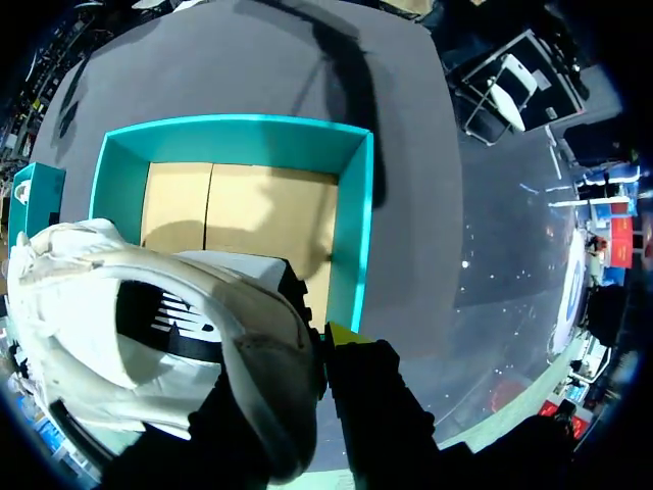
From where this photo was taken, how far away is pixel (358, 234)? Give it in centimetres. 23.3
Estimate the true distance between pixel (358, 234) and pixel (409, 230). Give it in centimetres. 19.1
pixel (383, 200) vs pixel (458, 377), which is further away pixel (458, 377)
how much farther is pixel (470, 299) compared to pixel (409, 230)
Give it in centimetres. 91.5
